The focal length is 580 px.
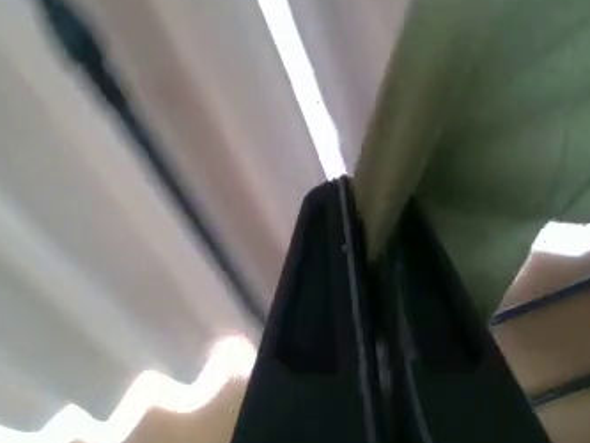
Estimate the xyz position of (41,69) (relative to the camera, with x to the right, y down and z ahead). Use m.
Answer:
(-0.278, -0.167, 0.649)

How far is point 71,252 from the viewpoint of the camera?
2.617 feet

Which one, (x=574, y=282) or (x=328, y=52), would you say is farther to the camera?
(x=574, y=282)

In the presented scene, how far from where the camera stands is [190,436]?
108.1 cm

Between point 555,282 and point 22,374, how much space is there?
2.991ft

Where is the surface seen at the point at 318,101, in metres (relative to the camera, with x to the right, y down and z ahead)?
(0.028, -0.143, 0.695)

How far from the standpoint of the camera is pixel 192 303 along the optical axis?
1.018 m

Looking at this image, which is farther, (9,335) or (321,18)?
(9,335)

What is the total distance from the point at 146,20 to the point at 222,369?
27.79 inches

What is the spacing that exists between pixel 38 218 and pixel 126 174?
122 mm

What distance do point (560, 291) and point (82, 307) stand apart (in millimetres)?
790

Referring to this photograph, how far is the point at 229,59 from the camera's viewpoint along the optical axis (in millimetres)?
669

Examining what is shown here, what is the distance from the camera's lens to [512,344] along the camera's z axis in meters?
0.966

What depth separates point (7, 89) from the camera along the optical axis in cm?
64.7

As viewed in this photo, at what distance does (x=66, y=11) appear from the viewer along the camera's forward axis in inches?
16.28

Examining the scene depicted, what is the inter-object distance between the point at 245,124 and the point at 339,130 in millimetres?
121

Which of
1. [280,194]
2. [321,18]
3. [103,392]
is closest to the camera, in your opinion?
[321,18]

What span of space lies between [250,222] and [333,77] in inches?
11.89

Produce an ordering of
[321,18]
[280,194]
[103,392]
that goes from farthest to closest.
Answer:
[103,392]
[280,194]
[321,18]

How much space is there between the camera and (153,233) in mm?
878

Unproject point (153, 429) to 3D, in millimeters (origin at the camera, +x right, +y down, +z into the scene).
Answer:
(-268, 394, 1111)

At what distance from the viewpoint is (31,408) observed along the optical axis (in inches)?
41.08

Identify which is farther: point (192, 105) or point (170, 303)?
point (170, 303)
